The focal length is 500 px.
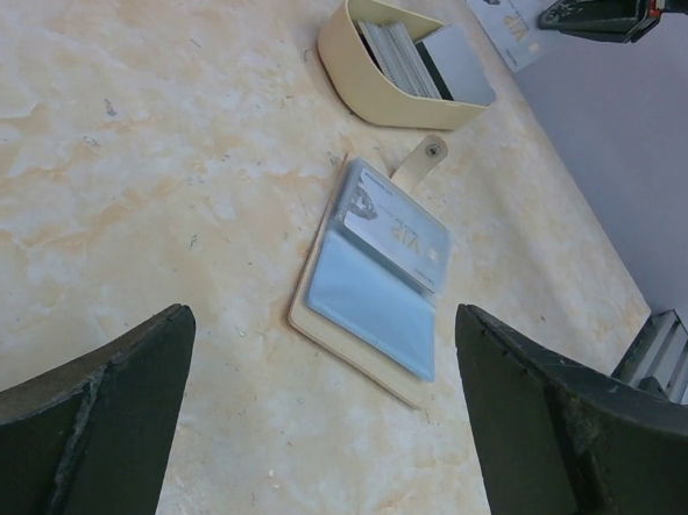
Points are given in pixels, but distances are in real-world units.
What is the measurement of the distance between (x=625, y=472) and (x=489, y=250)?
1.303 feet

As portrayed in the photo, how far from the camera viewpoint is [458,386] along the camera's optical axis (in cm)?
34.3

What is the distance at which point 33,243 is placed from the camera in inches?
7.95

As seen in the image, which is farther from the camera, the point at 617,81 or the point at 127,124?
the point at 617,81

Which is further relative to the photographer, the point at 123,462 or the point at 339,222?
the point at 339,222

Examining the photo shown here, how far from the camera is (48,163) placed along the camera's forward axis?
0.220 m

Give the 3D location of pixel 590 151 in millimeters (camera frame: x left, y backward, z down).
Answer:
(-355, -736, -153)

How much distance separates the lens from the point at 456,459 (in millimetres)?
313

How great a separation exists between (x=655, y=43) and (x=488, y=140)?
1.002ft

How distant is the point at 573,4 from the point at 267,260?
393 mm

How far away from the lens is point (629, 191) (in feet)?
2.360

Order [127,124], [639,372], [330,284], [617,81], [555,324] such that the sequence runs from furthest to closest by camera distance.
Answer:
1. [617,81]
2. [639,372]
3. [555,324]
4. [330,284]
5. [127,124]

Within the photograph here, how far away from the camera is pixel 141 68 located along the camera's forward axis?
27.9 cm

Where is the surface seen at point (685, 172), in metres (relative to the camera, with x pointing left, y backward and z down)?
(-0.448, -0.673, -0.112)

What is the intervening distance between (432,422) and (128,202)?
0.711 ft

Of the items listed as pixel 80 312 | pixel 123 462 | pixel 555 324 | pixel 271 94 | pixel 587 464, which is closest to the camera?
pixel 587 464

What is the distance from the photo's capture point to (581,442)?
0.078 metres

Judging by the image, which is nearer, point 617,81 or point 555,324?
point 555,324

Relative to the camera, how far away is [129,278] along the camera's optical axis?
0.733 ft

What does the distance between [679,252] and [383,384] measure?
59.8 cm

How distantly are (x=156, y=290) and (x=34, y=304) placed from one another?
5.1 cm

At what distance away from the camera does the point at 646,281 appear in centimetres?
73.3

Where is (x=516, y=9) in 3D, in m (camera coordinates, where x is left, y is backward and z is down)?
(-0.162, -0.477, -0.235)
